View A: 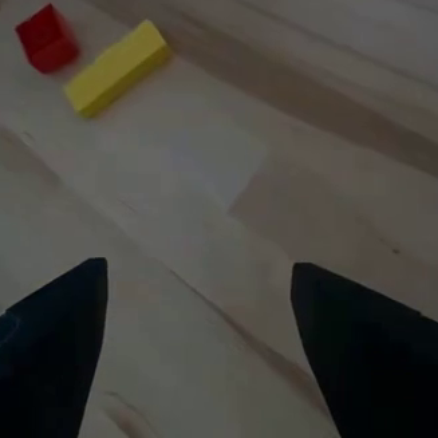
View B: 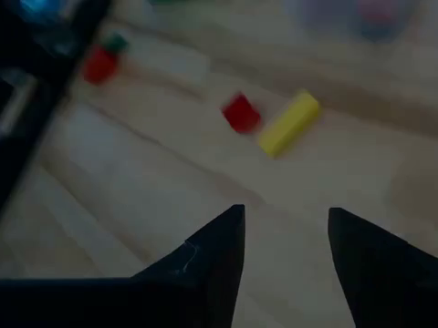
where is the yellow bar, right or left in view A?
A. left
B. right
A.

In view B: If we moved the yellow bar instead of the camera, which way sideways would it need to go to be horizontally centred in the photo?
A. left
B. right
A.

